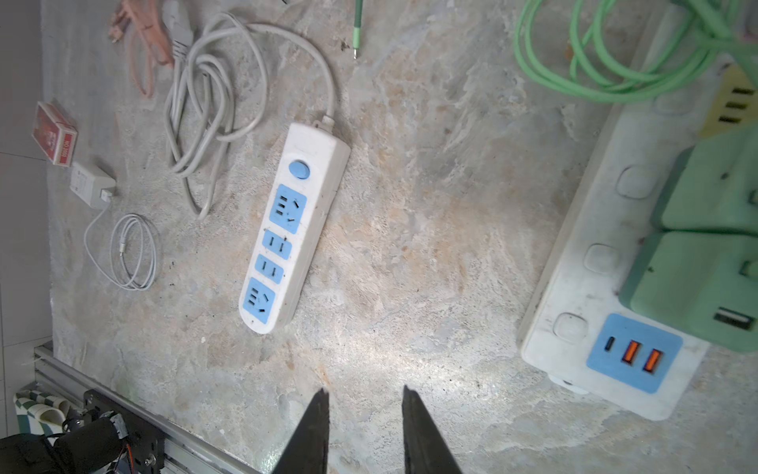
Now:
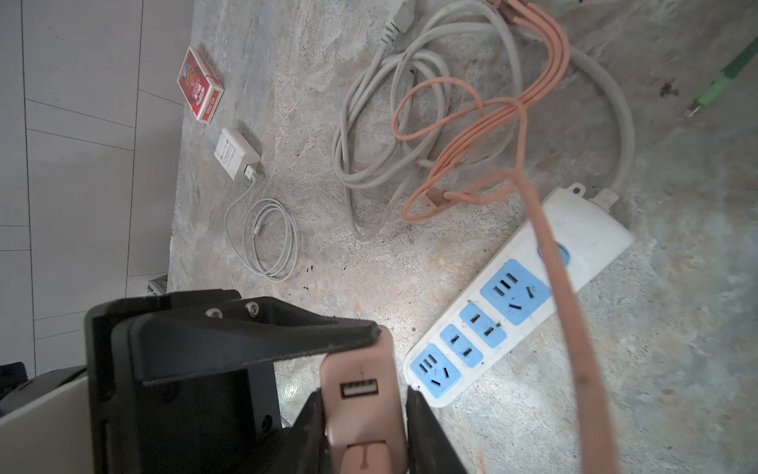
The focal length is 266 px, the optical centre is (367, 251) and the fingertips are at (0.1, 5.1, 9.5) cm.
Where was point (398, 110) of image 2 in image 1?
[202, 105]
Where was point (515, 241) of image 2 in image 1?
[279, 171]
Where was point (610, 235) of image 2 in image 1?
[323, 142]
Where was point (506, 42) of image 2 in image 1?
[245, 36]
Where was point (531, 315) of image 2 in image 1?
[300, 221]
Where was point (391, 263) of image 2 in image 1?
[227, 231]
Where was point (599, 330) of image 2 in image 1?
[358, 222]
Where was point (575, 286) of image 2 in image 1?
[316, 186]
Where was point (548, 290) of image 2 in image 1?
[304, 196]
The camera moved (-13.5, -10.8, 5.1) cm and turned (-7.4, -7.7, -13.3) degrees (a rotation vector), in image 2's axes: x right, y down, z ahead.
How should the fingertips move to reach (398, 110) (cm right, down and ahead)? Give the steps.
In image 1: (202, 105)
Lens distortion: small
With the camera's turn undone = (202, 105) rotated by (7.4, 7.7, 13.3) degrees = (277, 36)
Parallax in x = 277 − 398 = -121 px
Pixels from centre = 277 − 367 = -90 px
Depth = (focal length × move right − pixels from centre × move ahead) ÷ parallax = (266 × (-13.5) − (-90) × 5.1) ÷ (-121) = (-3591 − (-459)) ÷ (-121) = -3132 ÷ (-121) = 25.9 cm
Right of the camera ≈ 3.1 cm
Down from the camera ≈ -12.8 cm
From the fingertips = (right, down, depth) − fingertips = (3.1, -12.8, 25.9) − (0.1, 5.1, 9.5) = (3.0, -17.9, 16.4) cm
Between the fingers? no
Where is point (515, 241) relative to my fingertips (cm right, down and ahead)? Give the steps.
In image 1: (279, 171)
Lens distortion: small
With the camera's turn undone = (279, 171) rotated by (7.4, 7.7, 13.3) degrees = (338, 120)
Parallax in x = 338 − 515 = -177 px
Pixels from centre = 338 − 367 = -29 px
Depth = (focal length × move right − pixels from centre × move ahead) ÷ parallax = (266 × (-13.5) − (-29) × 5.1) ÷ (-177) = (-3591 − (-147.9)) ÷ (-177) = -3443.1 ÷ (-177) = 19.5 cm
Right of the camera = (x − centre x) × depth ÷ focal length = (515 − 367) × 19.5 ÷ 266 = 10.8 cm
Down from the camera = (y − centre y) × depth ÷ focal length = (241 − 251) × 19.5 ÷ 266 = -0.7 cm
From the fingertips = (right, down, depth) − fingertips = (10.8, -0.7, 19.5) − (0.1, 5.1, 9.5) = (10.7, -5.8, 10.0) cm
Between the fingers? no
